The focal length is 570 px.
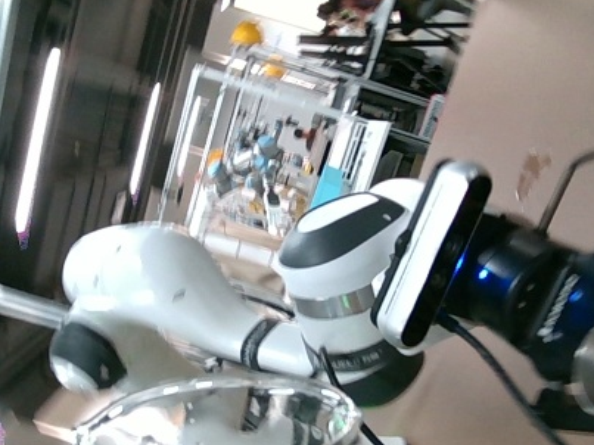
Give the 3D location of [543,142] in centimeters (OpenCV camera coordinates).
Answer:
(36.8, -11.9, 87.1)

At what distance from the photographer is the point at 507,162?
0.982 metres

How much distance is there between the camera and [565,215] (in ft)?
2.421

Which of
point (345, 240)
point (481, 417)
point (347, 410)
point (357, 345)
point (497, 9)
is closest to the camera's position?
point (347, 410)

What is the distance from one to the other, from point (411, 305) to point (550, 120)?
26.10 inches

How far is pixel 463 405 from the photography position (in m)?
0.849

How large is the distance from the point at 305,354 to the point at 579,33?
676 millimetres

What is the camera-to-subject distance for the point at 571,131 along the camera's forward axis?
0.793 metres

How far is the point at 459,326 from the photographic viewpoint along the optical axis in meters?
0.349

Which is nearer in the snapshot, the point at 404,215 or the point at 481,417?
the point at 404,215

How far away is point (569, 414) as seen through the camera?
34.2 cm

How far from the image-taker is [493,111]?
113.3cm

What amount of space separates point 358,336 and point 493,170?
0.736 metres

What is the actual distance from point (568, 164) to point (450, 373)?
1.247 feet

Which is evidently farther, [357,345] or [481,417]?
[481,417]

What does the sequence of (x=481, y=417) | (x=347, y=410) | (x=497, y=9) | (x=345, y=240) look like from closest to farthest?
1. (x=347, y=410)
2. (x=345, y=240)
3. (x=481, y=417)
4. (x=497, y=9)

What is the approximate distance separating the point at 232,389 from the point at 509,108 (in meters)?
1.035

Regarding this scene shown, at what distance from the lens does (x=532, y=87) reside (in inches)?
38.47

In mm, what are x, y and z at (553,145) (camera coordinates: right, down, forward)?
(366, -109, 829)

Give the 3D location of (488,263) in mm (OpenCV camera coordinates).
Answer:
(105, 23, 314)

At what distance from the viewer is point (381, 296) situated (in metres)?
0.337

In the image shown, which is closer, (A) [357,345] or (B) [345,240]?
(B) [345,240]

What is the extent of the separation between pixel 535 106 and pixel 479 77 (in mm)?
380
